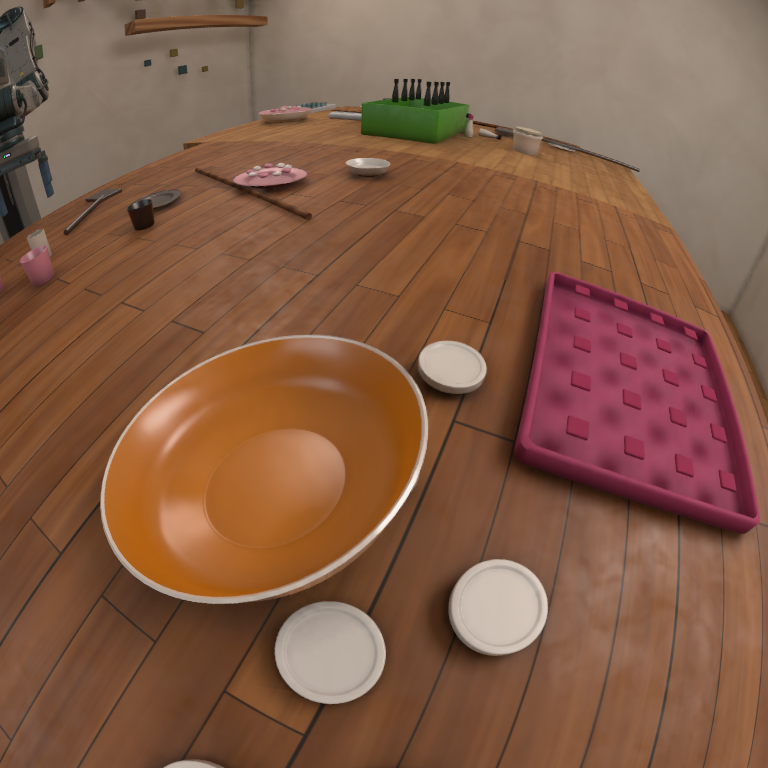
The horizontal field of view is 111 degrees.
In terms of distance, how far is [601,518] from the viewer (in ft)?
0.946

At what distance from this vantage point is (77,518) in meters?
0.257

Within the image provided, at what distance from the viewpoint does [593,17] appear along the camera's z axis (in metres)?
1.303

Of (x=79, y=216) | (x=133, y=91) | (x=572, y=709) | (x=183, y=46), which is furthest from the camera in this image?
(x=183, y=46)

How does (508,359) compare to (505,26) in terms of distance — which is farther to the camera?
(505,26)

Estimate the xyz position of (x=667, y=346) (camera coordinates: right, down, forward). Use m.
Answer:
(0.363, -0.048, 0.417)

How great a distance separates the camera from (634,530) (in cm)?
27.8

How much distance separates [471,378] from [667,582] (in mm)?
264

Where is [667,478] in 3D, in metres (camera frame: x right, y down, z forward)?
(0.275, 0.092, 0.310)

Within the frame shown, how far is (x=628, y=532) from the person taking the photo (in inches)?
10.92

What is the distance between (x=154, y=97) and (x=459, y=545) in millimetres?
2763

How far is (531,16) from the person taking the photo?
145.0 centimetres

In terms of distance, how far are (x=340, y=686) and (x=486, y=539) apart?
15.1 centimetres

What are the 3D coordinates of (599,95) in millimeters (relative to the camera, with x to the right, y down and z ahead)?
(1242, -1663, 1622)

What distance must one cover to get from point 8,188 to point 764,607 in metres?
2.089

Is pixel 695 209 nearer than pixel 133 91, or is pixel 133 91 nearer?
pixel 133 91

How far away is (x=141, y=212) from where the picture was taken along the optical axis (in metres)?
0.628

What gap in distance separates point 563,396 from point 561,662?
0.257m

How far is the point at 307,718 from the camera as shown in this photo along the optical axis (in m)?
0.182

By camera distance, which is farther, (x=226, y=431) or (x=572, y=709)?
(x=226, y=431)

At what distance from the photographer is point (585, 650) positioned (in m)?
0.212

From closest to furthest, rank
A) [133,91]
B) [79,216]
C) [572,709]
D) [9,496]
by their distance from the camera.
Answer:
[572,709] < [9,496] < [79,216] < [133,91]

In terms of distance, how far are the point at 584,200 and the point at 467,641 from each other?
3.579ft
